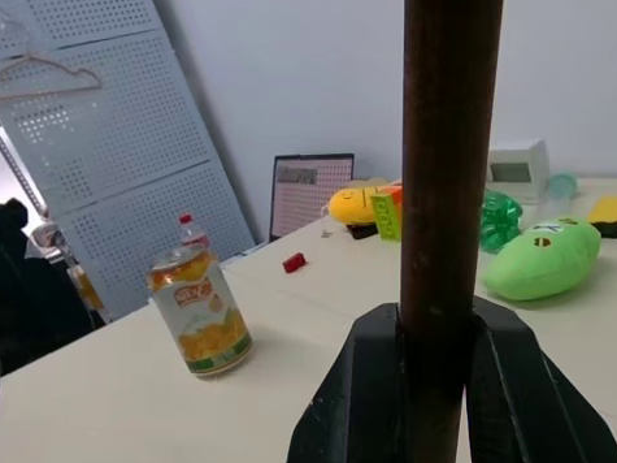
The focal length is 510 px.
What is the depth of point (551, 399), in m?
0.067
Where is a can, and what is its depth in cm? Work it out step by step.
Position in the image: (188, 285)
Edge pixels: (173, 250), (225, 370)
Apparent size = √((225 - 173)² + (370 - 250)²) = 131 px
Actual size ≈ 11.8 cm
Distance from the camera = focal length · actual size / apparent size = 510 · 11.8 / 131 = 45.9 cm
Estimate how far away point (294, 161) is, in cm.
109.7
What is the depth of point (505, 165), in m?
0.630
